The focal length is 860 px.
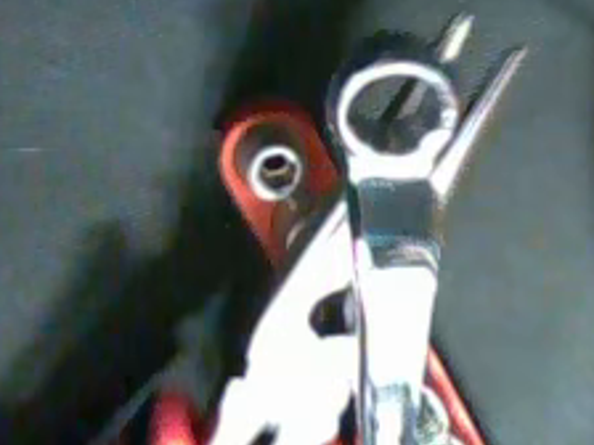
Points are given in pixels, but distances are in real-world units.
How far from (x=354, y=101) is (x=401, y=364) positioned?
0.039m

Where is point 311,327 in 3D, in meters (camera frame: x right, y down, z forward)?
(0.002, 0.016, 0.129)

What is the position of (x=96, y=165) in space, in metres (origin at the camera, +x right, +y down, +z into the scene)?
(-0.031, -0.009, 0.147)

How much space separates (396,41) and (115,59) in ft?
0.173

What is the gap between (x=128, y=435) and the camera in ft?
0.466

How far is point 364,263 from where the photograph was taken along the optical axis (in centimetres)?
11.4

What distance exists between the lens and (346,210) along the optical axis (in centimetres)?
12.0

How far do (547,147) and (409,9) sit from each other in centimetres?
3.5

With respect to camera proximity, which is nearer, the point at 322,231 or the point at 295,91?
the point at 322,231

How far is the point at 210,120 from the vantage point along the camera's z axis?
0.478 ft

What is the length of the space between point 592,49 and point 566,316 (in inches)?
2.04

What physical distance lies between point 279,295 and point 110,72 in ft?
0.146

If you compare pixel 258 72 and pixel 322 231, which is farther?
pixel 258 72

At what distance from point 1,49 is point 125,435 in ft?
0.202

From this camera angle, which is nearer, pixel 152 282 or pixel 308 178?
pixel 308 178

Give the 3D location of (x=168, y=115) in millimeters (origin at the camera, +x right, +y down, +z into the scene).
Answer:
(-19, -17, 145)

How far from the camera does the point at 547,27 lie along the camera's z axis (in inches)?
5.66

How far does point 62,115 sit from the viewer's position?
14.4 cm

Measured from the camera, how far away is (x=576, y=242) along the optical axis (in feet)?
0.519

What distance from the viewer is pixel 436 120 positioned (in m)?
0.106

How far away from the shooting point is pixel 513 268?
159mm
